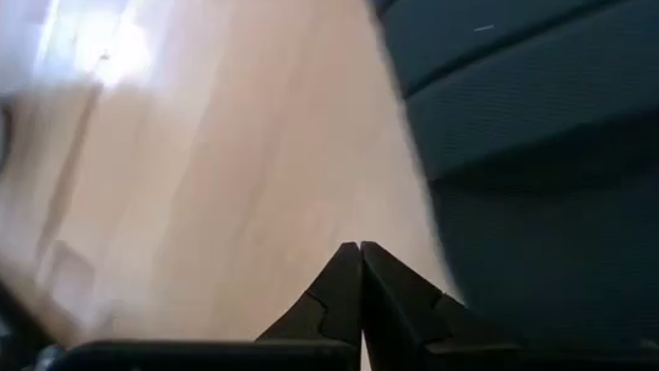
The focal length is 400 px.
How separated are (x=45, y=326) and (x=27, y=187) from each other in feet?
0.311

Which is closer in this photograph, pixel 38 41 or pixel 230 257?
pixel 230 257

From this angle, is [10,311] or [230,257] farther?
[10,311]

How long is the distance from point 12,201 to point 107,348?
310 mm

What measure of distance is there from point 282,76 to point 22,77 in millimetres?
224

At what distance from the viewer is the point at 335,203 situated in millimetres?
167

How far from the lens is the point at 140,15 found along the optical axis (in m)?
0.230

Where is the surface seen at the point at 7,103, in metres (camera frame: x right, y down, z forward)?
(-0.240, -0.061, 0.283)

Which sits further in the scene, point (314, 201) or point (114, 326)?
point (114, 326)

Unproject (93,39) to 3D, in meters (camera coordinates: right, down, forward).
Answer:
(-0.151, -0.094, 0.247)

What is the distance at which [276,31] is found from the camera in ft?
0.615

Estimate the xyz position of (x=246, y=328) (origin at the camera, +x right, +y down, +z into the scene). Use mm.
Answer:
(-38, 66, 178)

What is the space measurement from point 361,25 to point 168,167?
122mm

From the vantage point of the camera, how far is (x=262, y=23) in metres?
0.191

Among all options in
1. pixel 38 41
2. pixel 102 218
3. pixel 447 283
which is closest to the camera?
pixel 447 283

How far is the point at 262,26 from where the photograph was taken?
0.191m

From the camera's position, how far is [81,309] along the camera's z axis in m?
0.226

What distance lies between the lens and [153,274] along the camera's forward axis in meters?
0.205

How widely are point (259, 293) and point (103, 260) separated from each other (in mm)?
109

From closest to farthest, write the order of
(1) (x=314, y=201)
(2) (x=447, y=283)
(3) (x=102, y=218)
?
(2) (x=447, y=283)
(1) (x=314, y=201)
(3) (x=102, y=218)

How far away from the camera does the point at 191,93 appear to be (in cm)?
20.6

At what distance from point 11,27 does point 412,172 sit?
32.8cm

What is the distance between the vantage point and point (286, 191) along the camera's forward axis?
6.97 inches
